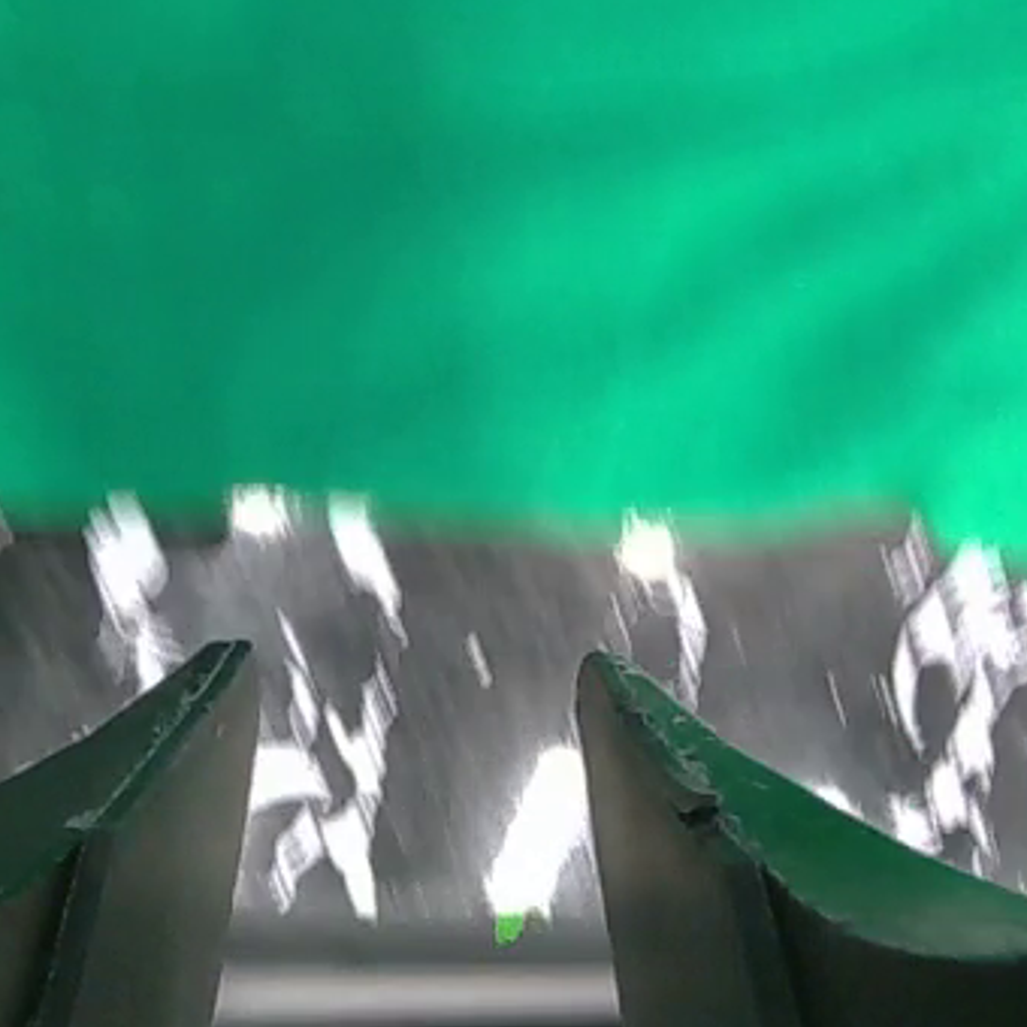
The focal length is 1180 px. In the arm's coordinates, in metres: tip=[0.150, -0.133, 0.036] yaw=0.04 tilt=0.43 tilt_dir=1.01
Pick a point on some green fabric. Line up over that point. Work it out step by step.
Green fabric: at (524, 164)
Going straight down, the gripper lands at: (371, 572)
Offset right in the picture ≈ 0.020 m
Offset up in the picture ≈ 0.058 m
Picture right, in the arm's axes = (cos(yaw), sin(yaw)) = (cos(0.04), sin(0.04)) = (0.999, 0.040)
Picture up, in the arm's axes = (-sin(yaw), cos(yaw)) = (-0.040, 0.999)
Move = offset right × picture right + offset up × picture up = 0.020 × (0.999, 0.040) + 0.058 × (-0.040, 0.999) = (0.018, 0.059) m
Goal = tip + move = (0.150, -0.133) + (0.018, 0.059) = (0.168, -0.074) m
Length of the move = √(0.018² + 0.059²) = 0.062 m
Lined up before the move (within 0.02 m)? 0.062 ≥ 0.02, so no
